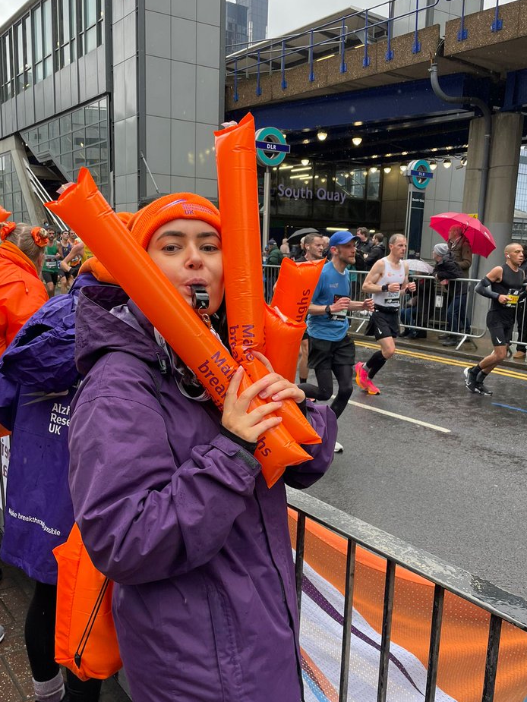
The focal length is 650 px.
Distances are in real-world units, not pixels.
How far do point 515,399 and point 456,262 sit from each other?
4739 millimetres

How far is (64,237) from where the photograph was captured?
19957 millimetres

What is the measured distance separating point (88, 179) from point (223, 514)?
0.74 meters

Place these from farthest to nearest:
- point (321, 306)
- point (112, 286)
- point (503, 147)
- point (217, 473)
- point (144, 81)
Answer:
point (144, 81) → point (503, 147) → point (321, 306) → point (112, 286) → point (217, 473)

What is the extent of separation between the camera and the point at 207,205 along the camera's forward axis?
1.62 metres

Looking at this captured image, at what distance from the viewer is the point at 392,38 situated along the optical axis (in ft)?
56.3

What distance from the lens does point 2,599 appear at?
11.0ft

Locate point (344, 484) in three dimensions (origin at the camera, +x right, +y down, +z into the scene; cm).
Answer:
(71, 118, 570)

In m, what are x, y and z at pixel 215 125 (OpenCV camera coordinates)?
(-1.70, -7.89, 23.35)

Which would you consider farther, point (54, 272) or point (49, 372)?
point (54, 272)

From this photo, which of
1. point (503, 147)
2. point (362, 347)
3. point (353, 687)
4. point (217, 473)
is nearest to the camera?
point (217, 473)

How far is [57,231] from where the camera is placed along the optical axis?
26.1 metres

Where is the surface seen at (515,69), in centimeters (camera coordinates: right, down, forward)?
(604, -674, 1614)

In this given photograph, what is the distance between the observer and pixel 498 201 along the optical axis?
1672cm

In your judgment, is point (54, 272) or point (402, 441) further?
point (54, 272)

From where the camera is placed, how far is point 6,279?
356cm

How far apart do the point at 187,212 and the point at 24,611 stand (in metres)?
2.62

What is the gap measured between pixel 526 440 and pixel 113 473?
670cm

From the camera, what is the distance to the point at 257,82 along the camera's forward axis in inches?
886

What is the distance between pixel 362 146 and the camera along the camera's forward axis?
28.5m

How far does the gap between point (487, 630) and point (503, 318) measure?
27.0ft

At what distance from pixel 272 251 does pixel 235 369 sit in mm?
16356

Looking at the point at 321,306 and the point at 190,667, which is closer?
the point at 190,667
